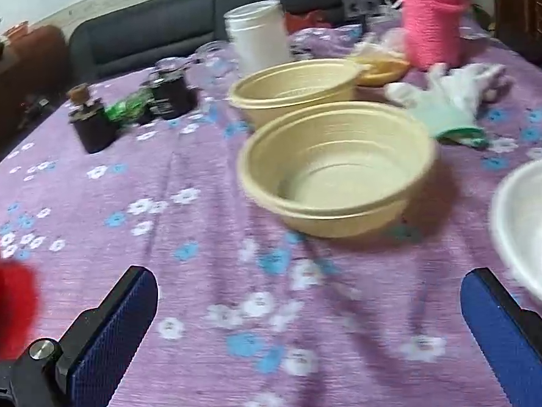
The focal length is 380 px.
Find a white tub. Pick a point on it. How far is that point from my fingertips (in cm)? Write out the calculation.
Where the fingertips would meet: pixel (311, 264), depth ~ 12.9 cm
White tub: pixel (256, 39), depth ~ 52.3 cm
Ahead = object depth - fingertip depth = 52.3 - 12.9 = 39.4 cm
Right of the fingertips ~ -7.7 cm
Down from the fingertips ~ -21.3 cm
Straight-line distance = sqrt(ahead**2 + right**2 + down**2) = sqrt(39.4**2 + (-7.7)**2 + (-21.3)**2) = 45.4 cm
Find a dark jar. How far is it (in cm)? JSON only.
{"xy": [171, 94], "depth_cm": 49.6}
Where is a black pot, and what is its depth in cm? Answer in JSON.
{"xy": [91, 121], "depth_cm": 45.7}
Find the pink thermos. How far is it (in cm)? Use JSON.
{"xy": [430, 14], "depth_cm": 42.7}
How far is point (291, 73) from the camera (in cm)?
45.8
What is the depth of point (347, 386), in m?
0.173
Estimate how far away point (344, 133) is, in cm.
33.7
